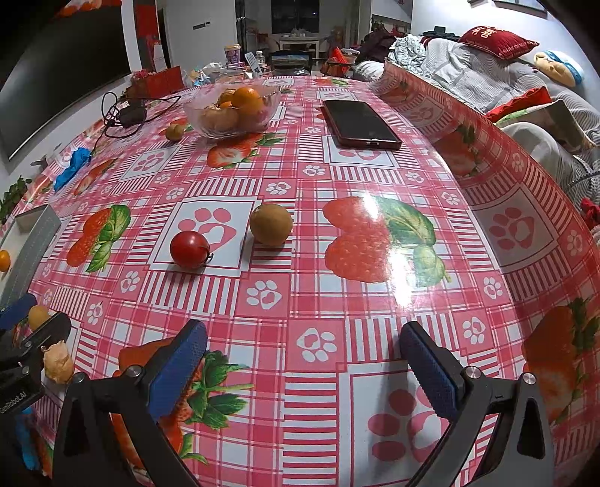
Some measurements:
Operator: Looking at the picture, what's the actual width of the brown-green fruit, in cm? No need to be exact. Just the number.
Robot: 3
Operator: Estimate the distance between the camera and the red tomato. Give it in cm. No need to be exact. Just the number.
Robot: 12
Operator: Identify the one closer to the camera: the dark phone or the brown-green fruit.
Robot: brown-green fruit
